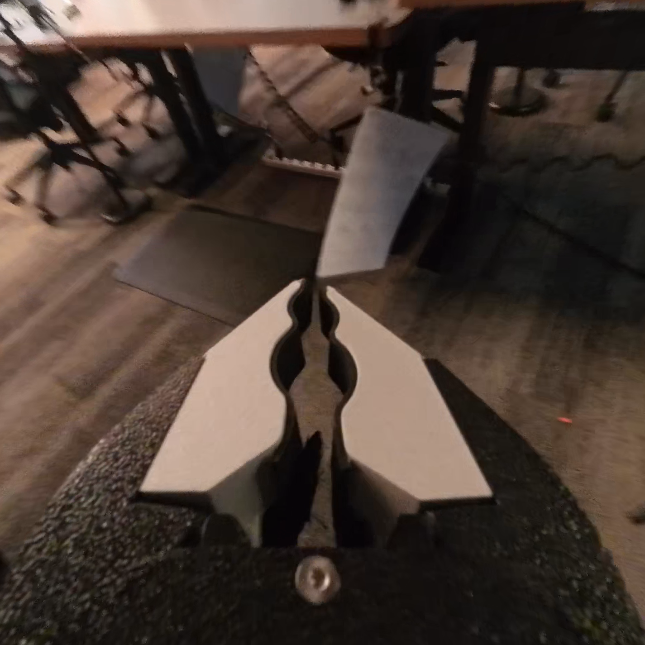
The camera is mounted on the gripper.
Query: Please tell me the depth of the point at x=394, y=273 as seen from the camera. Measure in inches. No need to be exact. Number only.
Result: 49
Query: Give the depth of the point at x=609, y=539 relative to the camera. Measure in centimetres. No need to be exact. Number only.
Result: 74
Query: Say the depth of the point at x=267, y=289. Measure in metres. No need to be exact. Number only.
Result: 1.29
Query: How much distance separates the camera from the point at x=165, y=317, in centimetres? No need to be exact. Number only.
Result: 130
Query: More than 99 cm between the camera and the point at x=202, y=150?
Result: Yes
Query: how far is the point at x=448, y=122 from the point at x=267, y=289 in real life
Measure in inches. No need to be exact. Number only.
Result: 41
